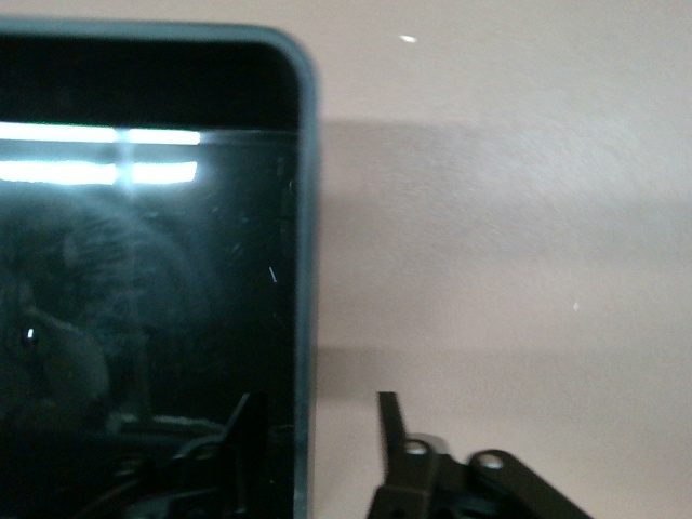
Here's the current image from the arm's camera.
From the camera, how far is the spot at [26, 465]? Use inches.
8.6 inches
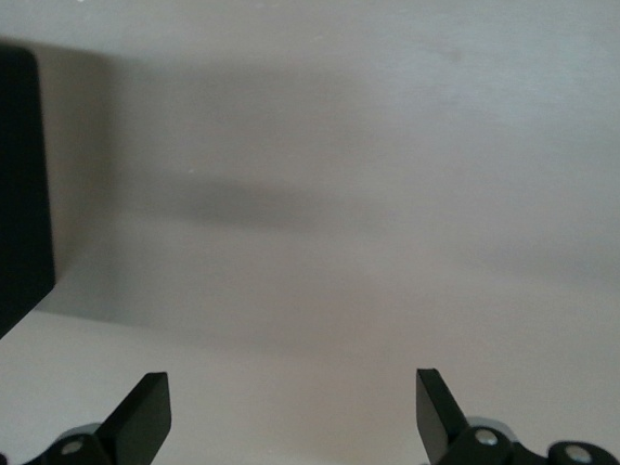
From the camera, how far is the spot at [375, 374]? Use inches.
16.3 inches
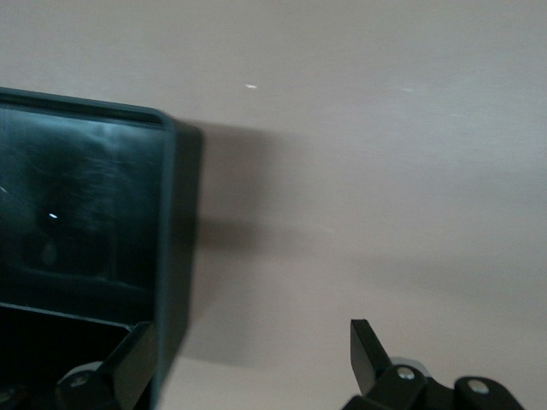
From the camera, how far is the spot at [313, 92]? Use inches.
11.4 inches
